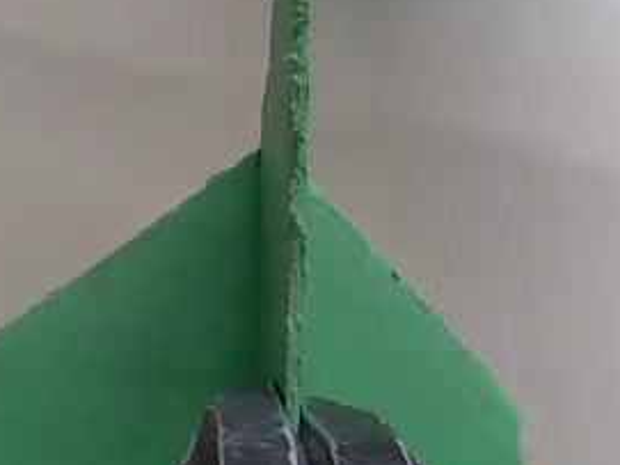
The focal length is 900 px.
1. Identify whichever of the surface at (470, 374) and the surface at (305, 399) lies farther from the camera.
the surface at (470, 374)
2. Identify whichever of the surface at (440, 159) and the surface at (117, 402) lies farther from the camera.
the surface at (440, 159)
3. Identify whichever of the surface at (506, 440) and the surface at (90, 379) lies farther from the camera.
the surface at (506, 440)
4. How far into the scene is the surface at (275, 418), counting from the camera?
7.9 cm
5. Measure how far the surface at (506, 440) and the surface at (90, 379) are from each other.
6.3 cm
